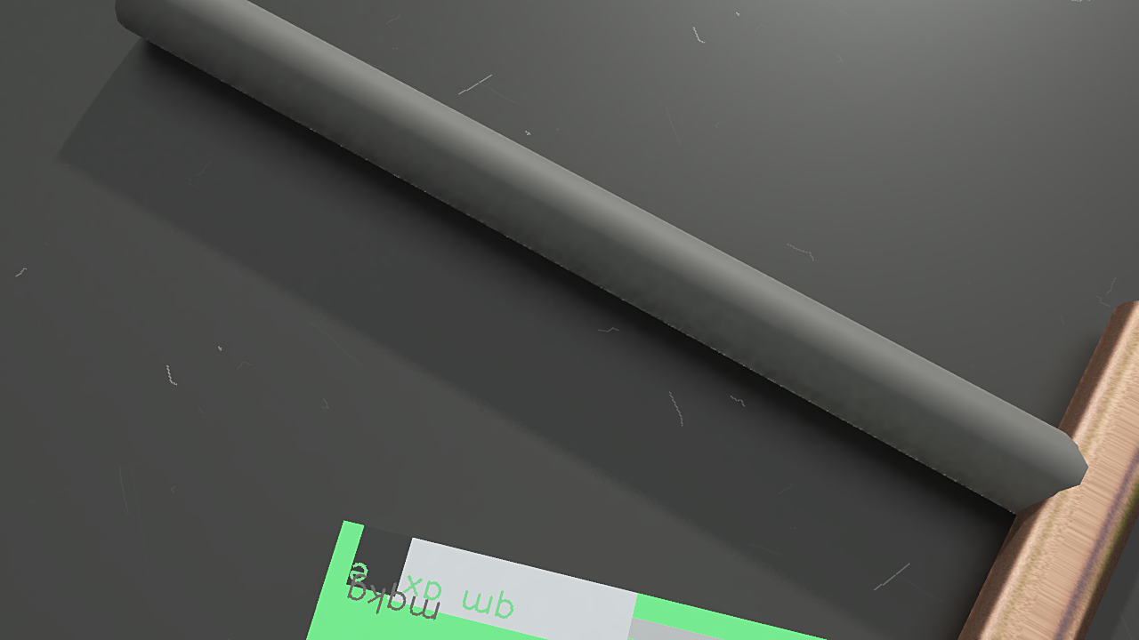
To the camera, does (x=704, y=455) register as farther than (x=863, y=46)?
No

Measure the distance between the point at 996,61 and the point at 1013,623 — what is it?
0.595 feet

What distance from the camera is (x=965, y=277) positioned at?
1.238ft

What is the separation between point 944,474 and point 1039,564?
1.38 inches

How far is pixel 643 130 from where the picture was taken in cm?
39.5

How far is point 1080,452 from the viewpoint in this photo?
1.090 ft

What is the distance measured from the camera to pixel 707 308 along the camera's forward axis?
348 mm

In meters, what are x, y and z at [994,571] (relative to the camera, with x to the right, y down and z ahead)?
(0.108, 0.064, 0.329)

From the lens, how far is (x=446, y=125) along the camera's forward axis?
366mm

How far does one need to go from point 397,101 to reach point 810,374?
13.8 cm

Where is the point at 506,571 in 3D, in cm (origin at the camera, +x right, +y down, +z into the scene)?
(-1.6, 6.3, 32.8)

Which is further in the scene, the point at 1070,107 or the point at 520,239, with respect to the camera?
the point at 1070,107

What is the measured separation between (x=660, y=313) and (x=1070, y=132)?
0.475 feet

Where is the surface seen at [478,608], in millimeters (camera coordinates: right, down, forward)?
(-23, 72, 324)

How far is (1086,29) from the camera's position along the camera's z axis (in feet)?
1.348

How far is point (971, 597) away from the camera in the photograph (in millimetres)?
342

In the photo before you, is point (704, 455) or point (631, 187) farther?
point (631, 187)

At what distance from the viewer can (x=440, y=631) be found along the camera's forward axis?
0.322 metres

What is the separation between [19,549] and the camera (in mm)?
345

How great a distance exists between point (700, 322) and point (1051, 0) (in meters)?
0.170

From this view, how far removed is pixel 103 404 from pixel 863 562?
0.212 metres
